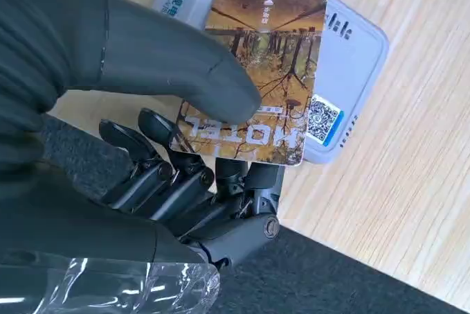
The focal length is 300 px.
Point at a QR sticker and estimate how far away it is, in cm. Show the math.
Pixel: (322, 120)
Opposite edges: (311, 136), (330, 103)
Span in the image = sqrt((330 - 311)^2 + (136 - 103)^2) = 38 px
Actual span: about 2.1 cm
Depth = focal length * actual span / span in the image = 300 * 2.1 / 38 = 16.6 cm
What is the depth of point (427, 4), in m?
0.203
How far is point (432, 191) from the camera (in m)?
0.226
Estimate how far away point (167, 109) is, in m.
0.186
